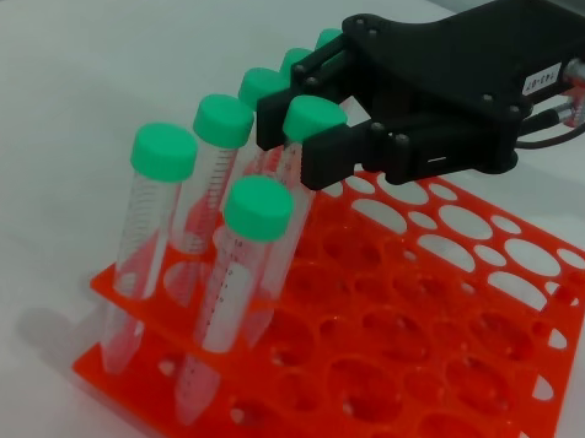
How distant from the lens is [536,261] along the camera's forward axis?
0.461 metres

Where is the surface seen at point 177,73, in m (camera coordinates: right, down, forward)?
(-0.082, -0.104, 0.527)

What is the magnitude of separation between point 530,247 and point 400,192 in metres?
0.093

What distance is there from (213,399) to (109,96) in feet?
0.808

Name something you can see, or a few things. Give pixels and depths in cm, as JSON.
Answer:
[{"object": "held tube", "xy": [223, 120], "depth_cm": 25.4}]

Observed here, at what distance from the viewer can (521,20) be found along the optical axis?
307mm

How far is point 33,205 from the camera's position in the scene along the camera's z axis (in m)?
0.371

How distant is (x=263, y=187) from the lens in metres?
0.237

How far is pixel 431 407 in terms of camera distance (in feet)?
0.902

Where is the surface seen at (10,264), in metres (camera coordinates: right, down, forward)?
(-0.128, 0.021, 0.336)

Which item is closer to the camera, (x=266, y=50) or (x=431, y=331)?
(x=431, y=331)

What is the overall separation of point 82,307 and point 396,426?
14.8 cm

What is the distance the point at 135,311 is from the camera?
10.60 inches

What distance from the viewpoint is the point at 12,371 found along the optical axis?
0.964 feet

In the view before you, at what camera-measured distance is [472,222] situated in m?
0.450

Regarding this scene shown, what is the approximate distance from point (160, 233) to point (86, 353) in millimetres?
76

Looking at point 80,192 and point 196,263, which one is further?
point 80,192
